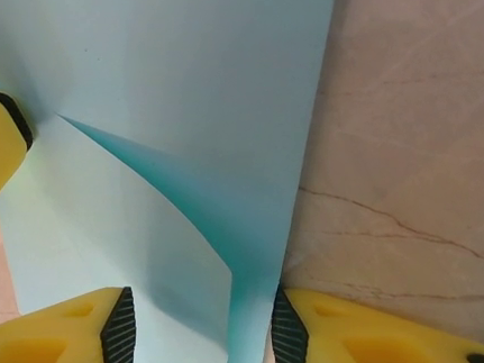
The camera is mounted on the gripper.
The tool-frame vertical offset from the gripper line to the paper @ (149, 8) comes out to 5.9 centimeters up.
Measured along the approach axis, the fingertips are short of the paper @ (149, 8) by 1.3 centimeters.
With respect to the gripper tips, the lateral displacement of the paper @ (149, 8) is 1.0 centimeters left.
